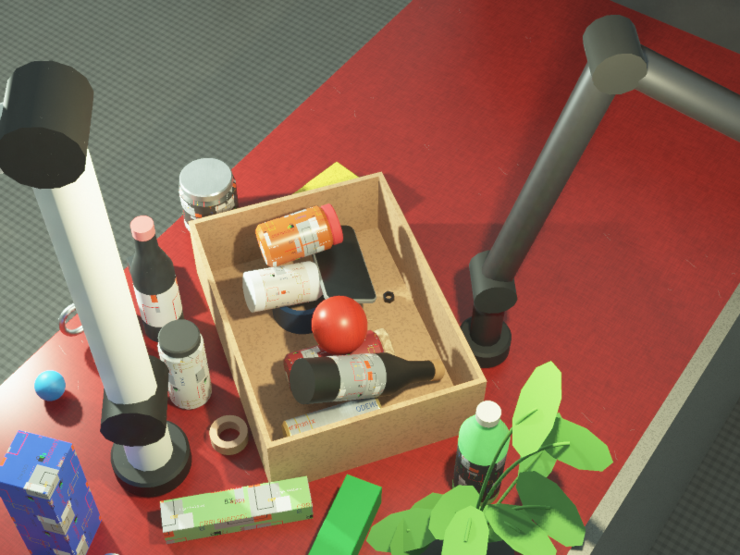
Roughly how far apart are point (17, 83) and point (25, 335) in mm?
1787

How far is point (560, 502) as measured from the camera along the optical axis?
49.25 inches

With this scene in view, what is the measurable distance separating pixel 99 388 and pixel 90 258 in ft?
1.669

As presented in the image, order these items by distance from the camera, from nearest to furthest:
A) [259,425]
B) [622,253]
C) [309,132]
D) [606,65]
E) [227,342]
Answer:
[606,65] → [259,425] → [227,342] → [622,253] → [309,132]

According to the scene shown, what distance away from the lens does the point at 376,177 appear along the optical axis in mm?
1732

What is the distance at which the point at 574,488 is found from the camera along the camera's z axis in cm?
154.4

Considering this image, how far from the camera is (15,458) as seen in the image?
1.341m

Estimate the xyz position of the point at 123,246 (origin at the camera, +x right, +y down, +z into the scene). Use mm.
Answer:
(-623, -78, 2907)

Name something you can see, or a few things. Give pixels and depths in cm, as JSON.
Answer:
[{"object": "bottle", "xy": [481, 450], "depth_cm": 141.8}]

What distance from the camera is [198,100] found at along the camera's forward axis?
3240 millimetres

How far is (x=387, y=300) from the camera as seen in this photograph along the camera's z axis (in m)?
1.726

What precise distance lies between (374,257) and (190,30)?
1867 mm

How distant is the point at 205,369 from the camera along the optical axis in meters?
1.572

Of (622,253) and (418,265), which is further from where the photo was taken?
(622,253)

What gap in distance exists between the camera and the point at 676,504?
2.472 metres

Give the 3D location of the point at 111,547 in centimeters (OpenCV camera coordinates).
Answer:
(-33.4, 34.9, 148.7)

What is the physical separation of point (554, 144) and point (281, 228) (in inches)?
17.82

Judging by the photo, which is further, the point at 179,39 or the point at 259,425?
the point at 179,39
